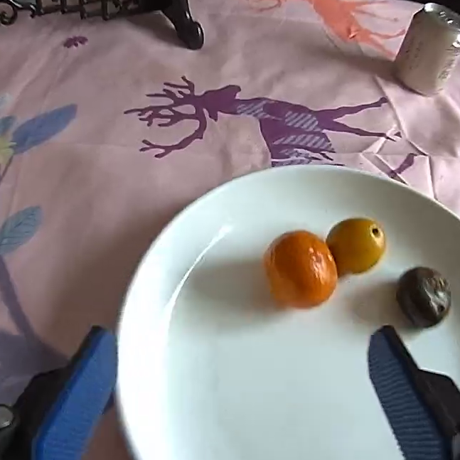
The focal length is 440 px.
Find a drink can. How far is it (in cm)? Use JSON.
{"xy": [436, 37], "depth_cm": 38.4}
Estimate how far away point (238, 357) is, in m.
0.228
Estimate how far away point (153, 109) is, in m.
0.346
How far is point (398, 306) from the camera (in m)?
0.262
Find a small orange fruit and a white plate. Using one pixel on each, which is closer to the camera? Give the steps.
Small orange fruit: pixel (301, 271), depth ~ 22.7 cm
White plate: pixel (258, 431), depth ~ 20.5 cm
Comparison: 20.5 < 22.7
Answer: white plate
